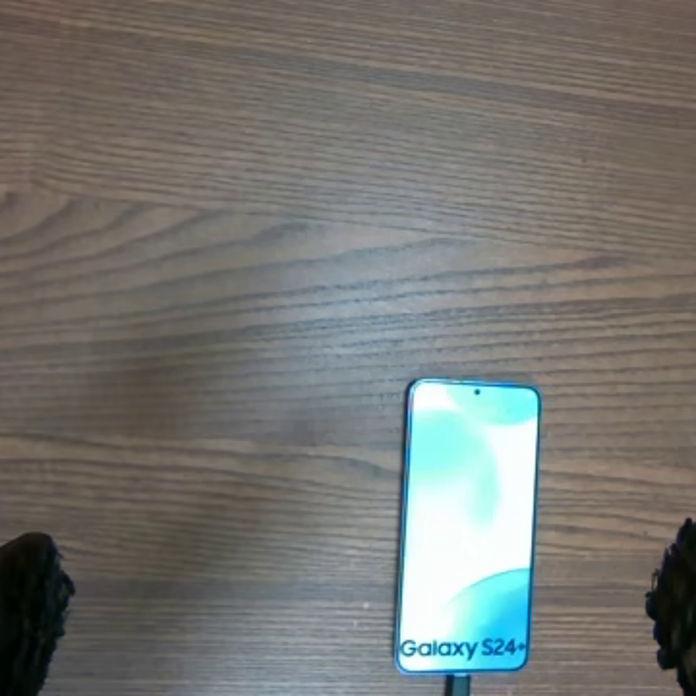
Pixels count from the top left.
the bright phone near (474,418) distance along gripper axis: 22.2 cm
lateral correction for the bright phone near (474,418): Right
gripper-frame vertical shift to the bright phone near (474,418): Down: 11.3 cm
